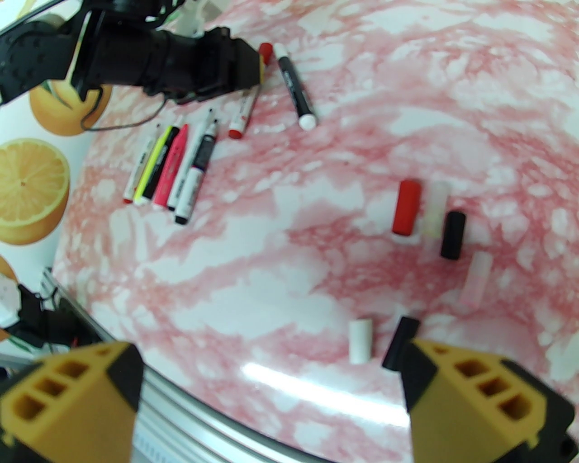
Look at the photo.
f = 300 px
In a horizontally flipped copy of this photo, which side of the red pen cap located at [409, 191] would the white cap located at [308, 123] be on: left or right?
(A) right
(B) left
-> (A)
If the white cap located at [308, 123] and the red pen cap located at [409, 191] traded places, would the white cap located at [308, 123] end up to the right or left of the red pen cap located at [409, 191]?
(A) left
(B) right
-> (B)
